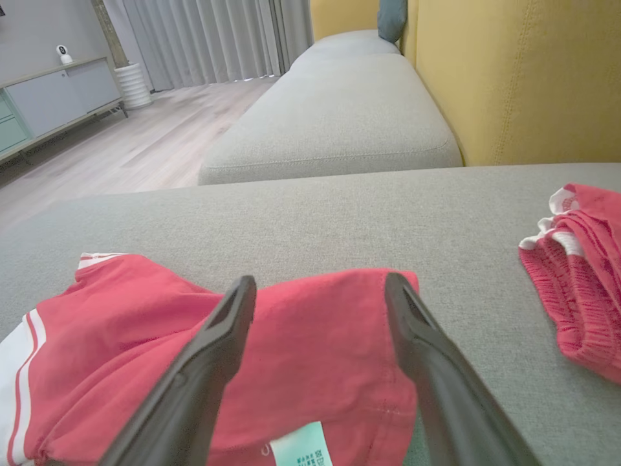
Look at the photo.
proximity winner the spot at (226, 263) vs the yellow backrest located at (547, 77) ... spot at (226, 263)
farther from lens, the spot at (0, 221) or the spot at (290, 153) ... spot at (0, 221)
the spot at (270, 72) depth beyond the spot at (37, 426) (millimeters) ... 3413
